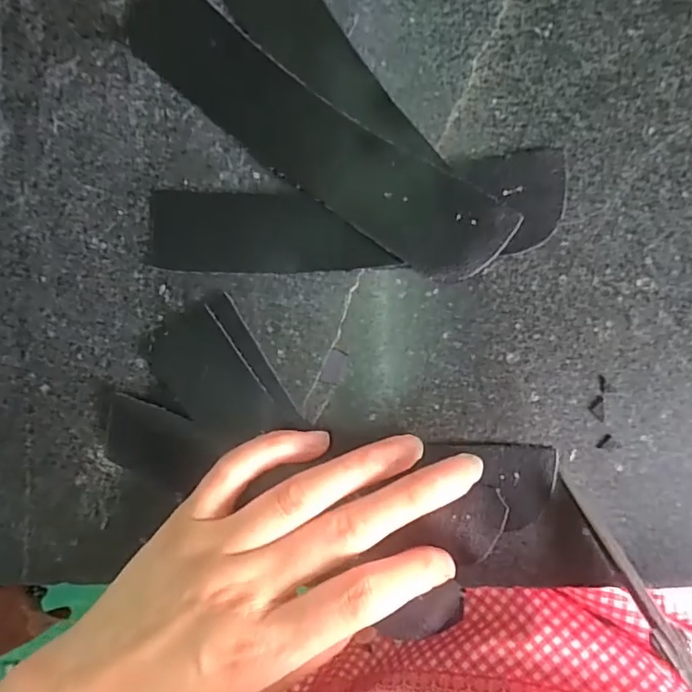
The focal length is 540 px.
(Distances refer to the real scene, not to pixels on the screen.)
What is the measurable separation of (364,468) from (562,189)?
0.422ft

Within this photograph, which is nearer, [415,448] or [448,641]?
[415,448]

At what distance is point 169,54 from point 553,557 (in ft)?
0.834

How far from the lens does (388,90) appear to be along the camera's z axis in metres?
0.215

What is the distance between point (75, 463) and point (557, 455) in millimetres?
209

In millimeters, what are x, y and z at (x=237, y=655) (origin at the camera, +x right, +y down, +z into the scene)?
(-38, 109, 186)

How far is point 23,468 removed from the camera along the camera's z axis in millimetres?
252

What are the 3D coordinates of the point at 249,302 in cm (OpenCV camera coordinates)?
(-4.0, -1.8, 23.0)

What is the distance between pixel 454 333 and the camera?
21.5 centimetres

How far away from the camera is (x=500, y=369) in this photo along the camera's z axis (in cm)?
21.2

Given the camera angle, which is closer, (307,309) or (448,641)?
(307,309)

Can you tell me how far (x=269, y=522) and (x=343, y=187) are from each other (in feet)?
0.423

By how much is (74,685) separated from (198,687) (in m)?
0.051

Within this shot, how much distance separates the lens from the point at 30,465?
252 millimetres

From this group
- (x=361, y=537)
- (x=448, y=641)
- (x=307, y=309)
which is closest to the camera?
(x=361, y=537)

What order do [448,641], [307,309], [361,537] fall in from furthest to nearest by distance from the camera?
[448,641] > [307,309] > [361,537]

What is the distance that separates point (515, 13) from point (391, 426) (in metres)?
0.162

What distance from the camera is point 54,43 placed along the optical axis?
0.241 meters

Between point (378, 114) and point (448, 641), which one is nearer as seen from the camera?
point (378, 114)

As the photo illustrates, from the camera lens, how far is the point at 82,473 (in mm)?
247

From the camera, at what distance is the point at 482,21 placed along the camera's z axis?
0.208 meters

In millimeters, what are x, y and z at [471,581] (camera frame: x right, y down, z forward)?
(52, 97, 216)

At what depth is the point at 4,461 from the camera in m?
0.253
